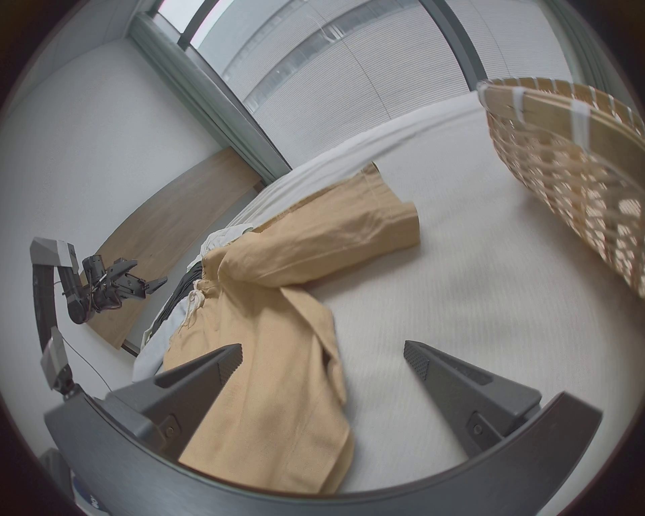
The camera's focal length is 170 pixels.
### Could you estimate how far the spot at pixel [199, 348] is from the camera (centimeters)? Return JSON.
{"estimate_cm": 22.5}

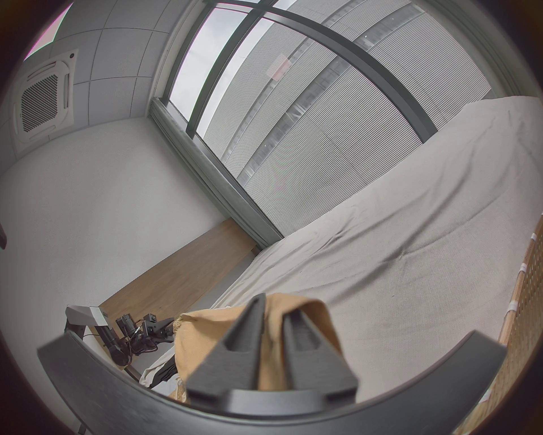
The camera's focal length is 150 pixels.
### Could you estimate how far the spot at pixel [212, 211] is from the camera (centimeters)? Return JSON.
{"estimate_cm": 148.8}

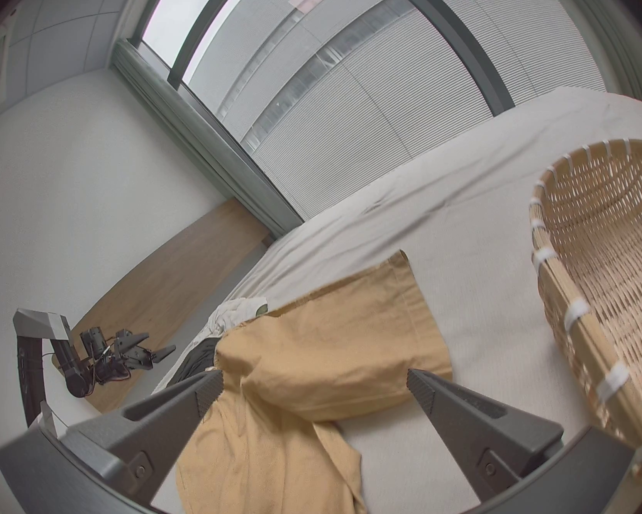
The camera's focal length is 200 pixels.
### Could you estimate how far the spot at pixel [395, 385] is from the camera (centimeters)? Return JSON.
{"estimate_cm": 13.2}

